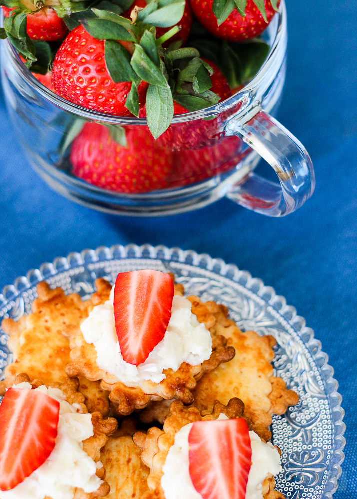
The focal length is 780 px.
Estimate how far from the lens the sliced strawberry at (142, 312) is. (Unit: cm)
27.6 cm
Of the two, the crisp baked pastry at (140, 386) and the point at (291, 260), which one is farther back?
the point at (291, 260)
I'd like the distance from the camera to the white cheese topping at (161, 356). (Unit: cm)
27.4 cm
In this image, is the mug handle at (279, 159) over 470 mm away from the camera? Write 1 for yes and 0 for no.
0
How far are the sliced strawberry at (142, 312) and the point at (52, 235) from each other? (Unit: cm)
8.3 cm
